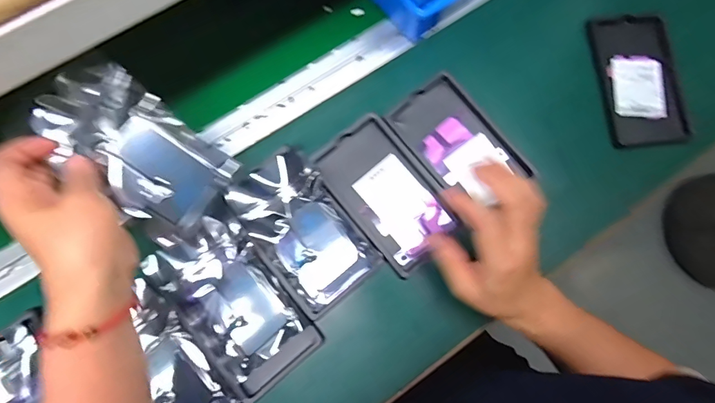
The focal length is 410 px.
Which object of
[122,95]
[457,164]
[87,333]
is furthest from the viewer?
[457,164]

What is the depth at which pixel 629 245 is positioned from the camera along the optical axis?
46.80 inches

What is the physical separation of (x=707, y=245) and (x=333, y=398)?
3.821 feet

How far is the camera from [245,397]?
1.309 feet

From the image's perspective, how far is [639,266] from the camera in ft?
3.943

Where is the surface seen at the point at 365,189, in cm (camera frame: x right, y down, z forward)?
(0.9, -1.2, 44.0)

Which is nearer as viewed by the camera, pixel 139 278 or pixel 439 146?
pixel 139 278

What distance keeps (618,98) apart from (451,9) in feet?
0.719

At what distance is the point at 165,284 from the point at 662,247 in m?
1.284

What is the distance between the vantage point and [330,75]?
0.473 m

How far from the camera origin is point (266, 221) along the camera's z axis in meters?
0.425

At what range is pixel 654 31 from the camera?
466mm

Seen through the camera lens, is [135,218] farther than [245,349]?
No

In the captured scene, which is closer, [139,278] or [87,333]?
[87,333]

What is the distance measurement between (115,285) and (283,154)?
192 mm

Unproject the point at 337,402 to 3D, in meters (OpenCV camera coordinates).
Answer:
(-0.019, 0.200, 0.416)

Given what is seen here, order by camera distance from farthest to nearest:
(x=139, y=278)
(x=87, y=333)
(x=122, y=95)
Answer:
(x=139, y=278), (x=122, y=95), (x=87, y=333)

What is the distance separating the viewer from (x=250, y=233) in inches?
16.62

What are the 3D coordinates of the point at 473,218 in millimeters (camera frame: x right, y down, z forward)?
(94, 14, 325)

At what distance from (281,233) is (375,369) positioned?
0.560 feet

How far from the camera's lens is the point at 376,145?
1.465 feet

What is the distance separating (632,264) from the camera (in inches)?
47.66

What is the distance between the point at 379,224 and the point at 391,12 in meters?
0.240
